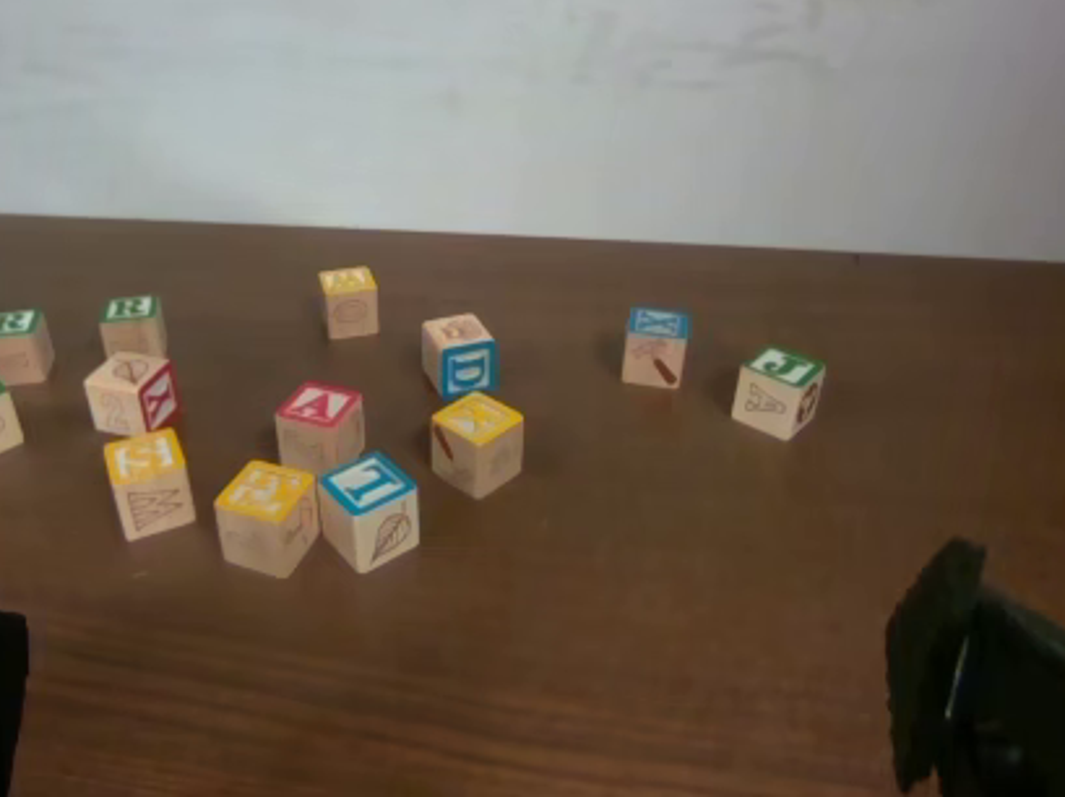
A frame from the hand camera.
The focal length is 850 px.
Query: For my lab report, what is the width of the yellow-faced cube at column 141, row 459?
Result: 2.9 cm
Query: What's the physical length of the yellow-faced cube at column 141, row 459?
Result: 4.1 cm
